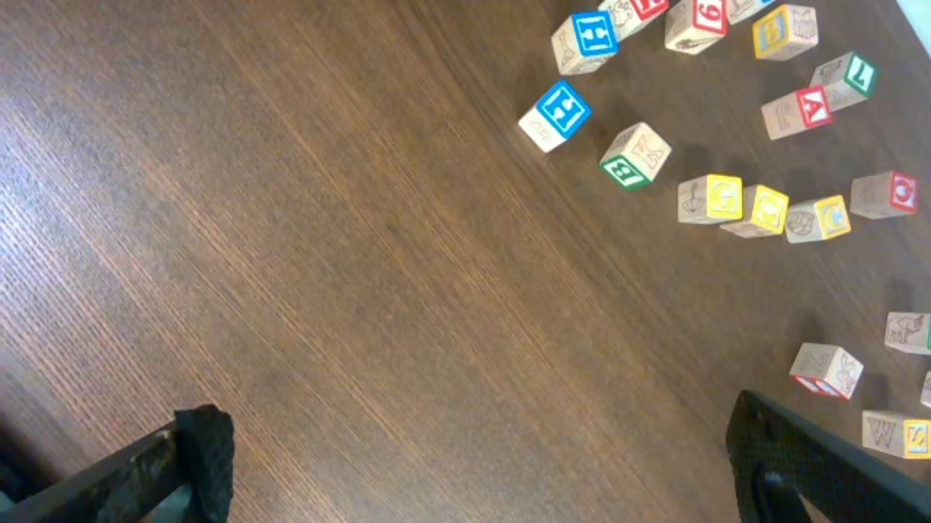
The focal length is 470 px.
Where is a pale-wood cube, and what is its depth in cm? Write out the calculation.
Location: (883, 193)
Opposite edges: (883, 173), (883, 217)
Size in the image = 217 - 173 = 44 px
True size ≈ 3.6 cm
Depth = focal length × true size / size in the image = 470 × 3.6 / 44 = 38.5 cm
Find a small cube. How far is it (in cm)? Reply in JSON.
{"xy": [787, 28], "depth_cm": 36.4}
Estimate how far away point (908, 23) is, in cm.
44.6
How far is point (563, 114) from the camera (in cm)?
30.6
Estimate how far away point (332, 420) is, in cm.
28.5
